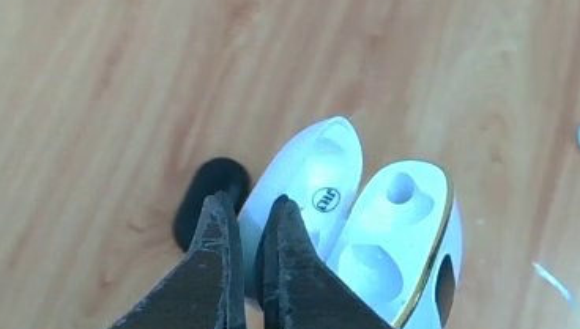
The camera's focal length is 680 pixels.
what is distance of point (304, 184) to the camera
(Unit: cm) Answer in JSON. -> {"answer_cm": 15.7}
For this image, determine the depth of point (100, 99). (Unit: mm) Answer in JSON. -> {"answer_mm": 491}
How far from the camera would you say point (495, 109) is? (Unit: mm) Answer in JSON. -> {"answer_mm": 456}
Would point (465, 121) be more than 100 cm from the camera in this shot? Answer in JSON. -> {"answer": false}
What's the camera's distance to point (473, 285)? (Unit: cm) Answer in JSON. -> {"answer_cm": 41.5}
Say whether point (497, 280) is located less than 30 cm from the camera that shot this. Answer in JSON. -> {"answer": false}
